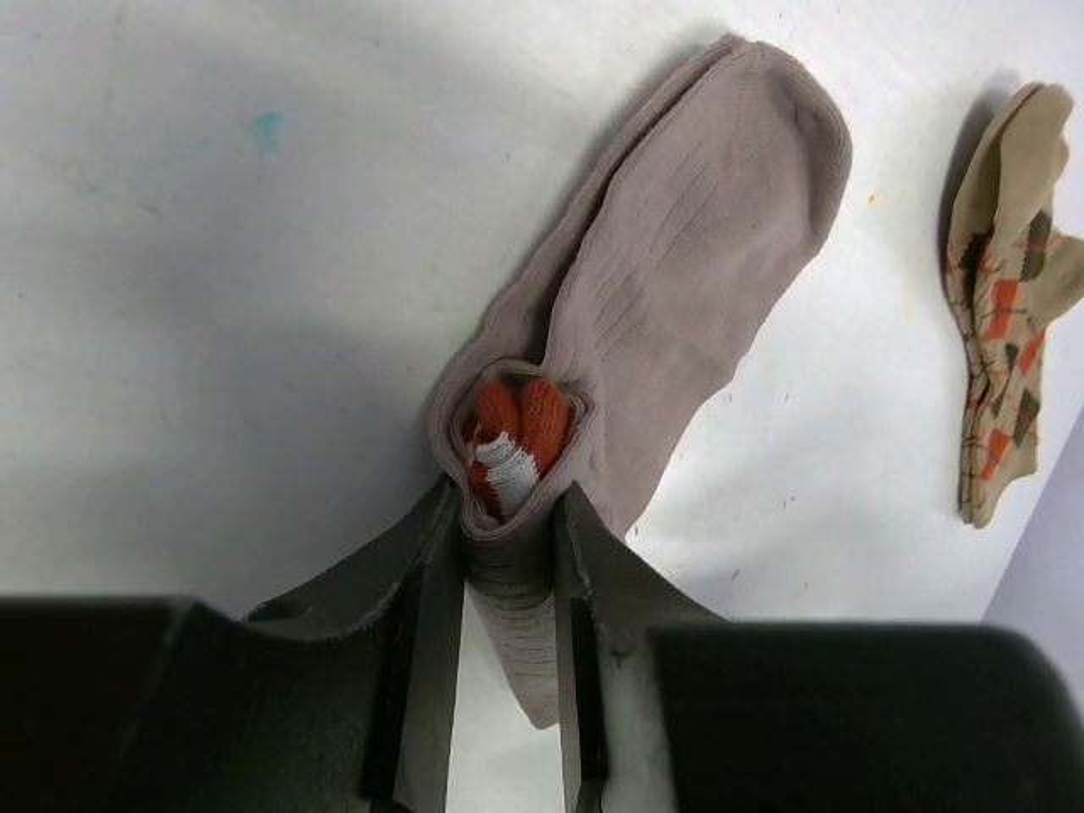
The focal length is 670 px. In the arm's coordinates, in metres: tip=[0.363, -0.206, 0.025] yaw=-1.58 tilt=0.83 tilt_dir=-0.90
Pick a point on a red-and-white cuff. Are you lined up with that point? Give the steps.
Red-and-white cuff: pixel (507, 449)
Going straight down, the gripper lands at: (513, 489)
Offset right in the image: about -0.007 m
Offset up in the image: about 0.016 m
Image right, in the arm's axes = (cos(yaw), sin(yaw)) = (cos(-1.58), sin(-1.58)) = (-0.009, -1.000)
Image up, in the arm's axes = (-sin(yaw), cos(yaw)) = (1.000, -0.009)
Move = offset right * image right + offset up * image up = -0.007 * (-0.009, -1.000) + 0.016 * (1.000, -0.009) = (0.016, 0.007) m
New position = tip + move = (0.363, -0.206) + (0.016, 0.007) = (0.379, -0.199) m
Length of the move = sqrt(0.016^2 + 0.007^2) = 0.017 m
Lined up (within 0.02 m)? 0.017 < 0.02, so yes
